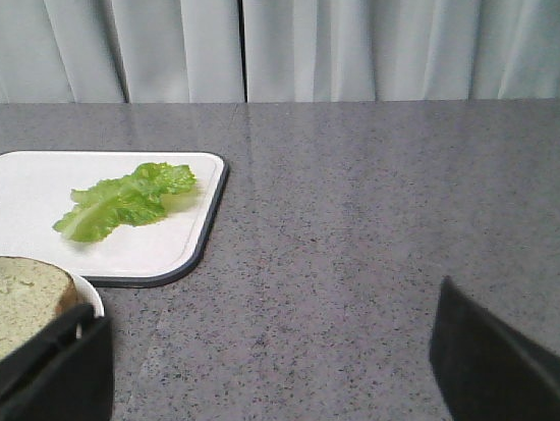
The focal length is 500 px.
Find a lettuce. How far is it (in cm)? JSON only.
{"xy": [129, 200], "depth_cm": 51.9}
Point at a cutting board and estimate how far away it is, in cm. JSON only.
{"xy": [2, 212], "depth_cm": 54.0}
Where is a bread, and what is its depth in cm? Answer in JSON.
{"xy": [4, 297], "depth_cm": 36.3}
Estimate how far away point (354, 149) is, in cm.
64.2
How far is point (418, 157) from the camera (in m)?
0.613
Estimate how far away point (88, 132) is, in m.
0.724
